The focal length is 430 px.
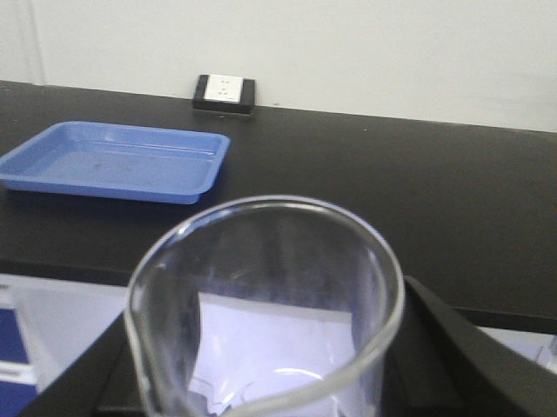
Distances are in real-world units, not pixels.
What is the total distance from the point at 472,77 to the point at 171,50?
75.8cm

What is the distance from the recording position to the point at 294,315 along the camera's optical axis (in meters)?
0.112

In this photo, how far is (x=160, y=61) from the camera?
1.123 m

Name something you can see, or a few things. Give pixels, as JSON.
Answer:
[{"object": "beaker", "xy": [266, 294]}]

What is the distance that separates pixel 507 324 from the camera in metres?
0.488

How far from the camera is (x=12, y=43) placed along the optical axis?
1.133 m

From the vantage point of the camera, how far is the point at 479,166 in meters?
0.857

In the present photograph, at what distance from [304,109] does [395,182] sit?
0.455m

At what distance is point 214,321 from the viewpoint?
0.369 ft

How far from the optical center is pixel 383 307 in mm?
94

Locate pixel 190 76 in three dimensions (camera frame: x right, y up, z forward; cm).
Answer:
(-23.1, 31.1, 113.6)

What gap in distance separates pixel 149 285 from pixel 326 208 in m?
0.050

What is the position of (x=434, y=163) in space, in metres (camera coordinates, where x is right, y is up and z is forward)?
(0.310, 0.062, 0.855)

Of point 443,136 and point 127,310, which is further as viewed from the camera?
point 443,136

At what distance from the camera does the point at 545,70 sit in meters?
1.051

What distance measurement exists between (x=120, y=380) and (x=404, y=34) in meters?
1.105

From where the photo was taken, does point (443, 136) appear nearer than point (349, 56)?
Yes

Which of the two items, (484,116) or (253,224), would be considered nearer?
(253,224)
